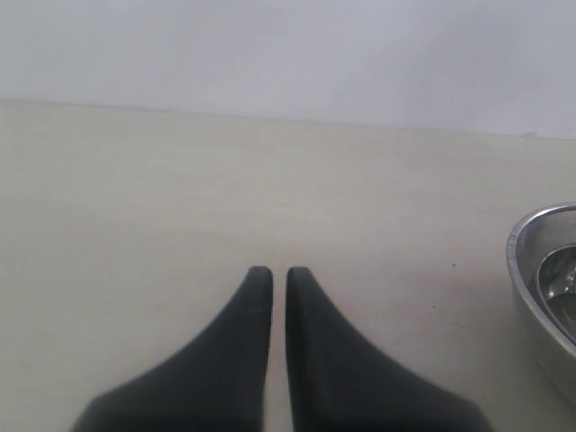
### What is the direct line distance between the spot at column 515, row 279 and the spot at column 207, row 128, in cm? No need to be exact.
47 centimetres

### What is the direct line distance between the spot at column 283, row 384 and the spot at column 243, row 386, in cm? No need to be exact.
27 centimetres

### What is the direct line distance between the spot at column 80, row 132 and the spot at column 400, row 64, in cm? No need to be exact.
45 centimetres

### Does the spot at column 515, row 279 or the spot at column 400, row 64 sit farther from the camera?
the spot at column 400, row 64

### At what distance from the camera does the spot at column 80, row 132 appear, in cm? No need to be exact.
61 centimetres

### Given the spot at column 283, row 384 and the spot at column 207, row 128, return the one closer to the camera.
the spot at column 283, row 384

